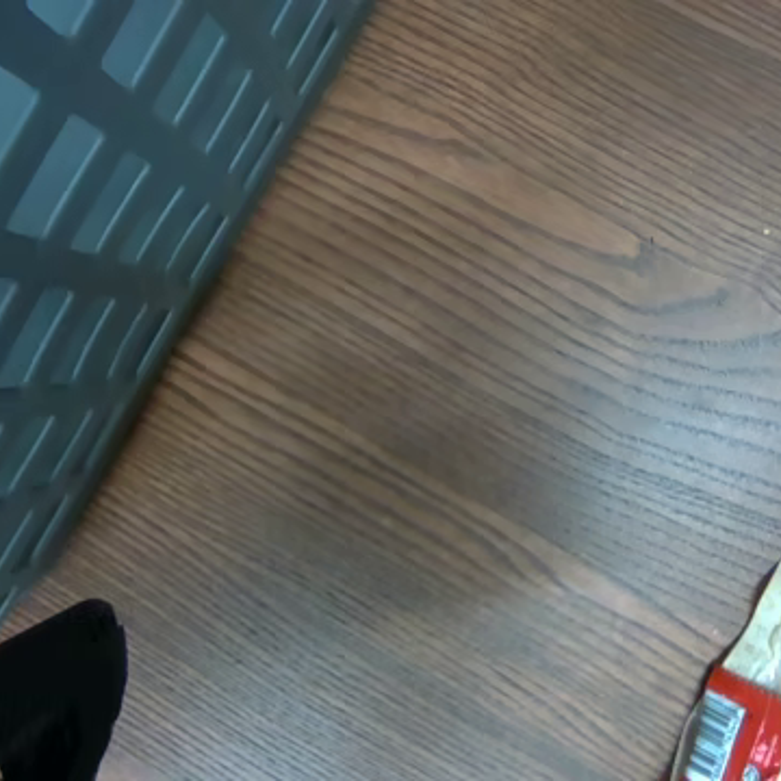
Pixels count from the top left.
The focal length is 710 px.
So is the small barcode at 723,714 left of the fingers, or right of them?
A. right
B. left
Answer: A.
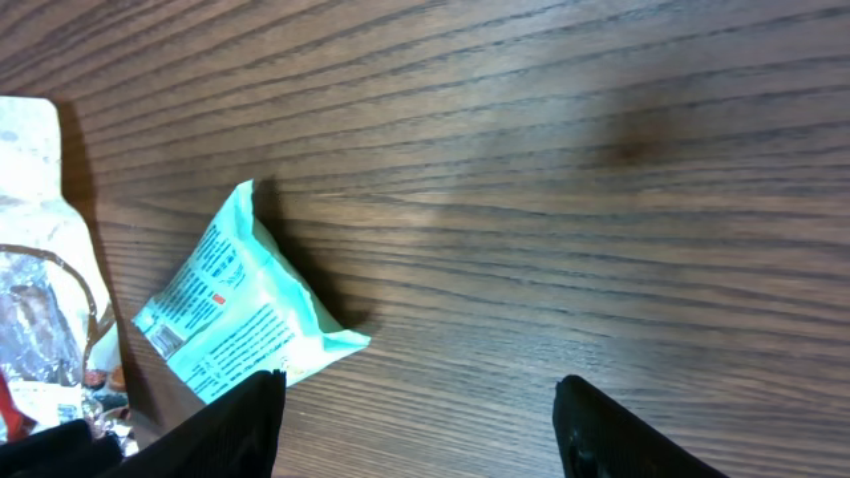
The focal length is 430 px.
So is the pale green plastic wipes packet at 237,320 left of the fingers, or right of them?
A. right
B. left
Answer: B.
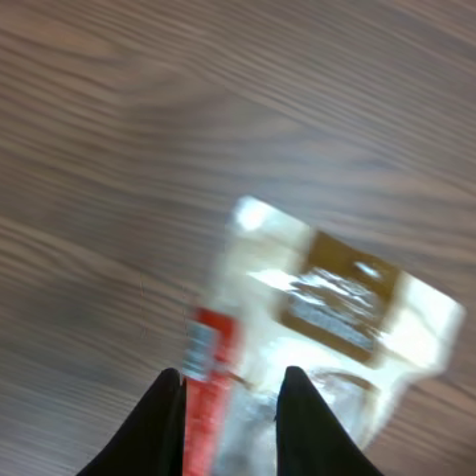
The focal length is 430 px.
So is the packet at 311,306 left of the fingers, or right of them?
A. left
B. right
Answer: B.
